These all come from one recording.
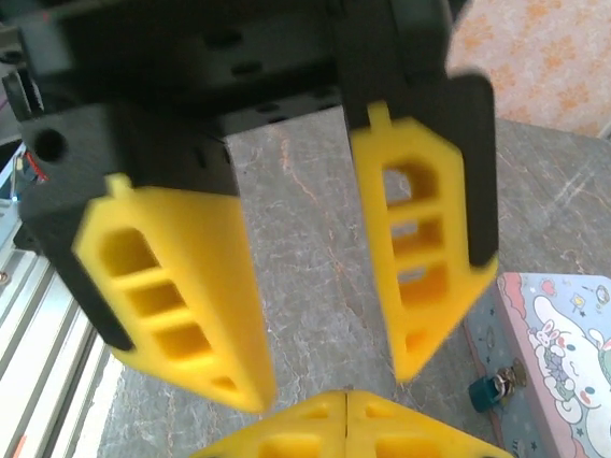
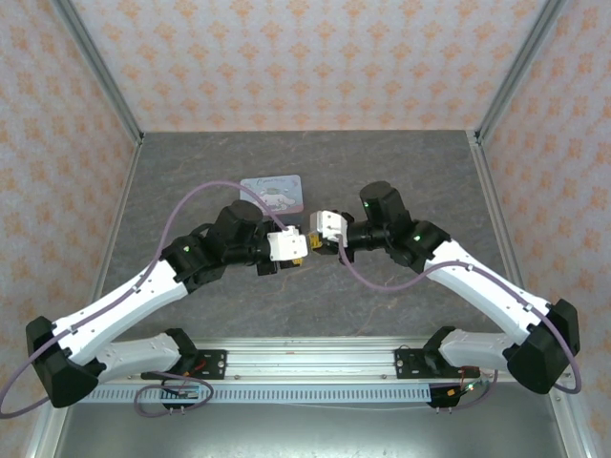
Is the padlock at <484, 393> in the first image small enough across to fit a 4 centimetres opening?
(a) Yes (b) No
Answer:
(a) Yes
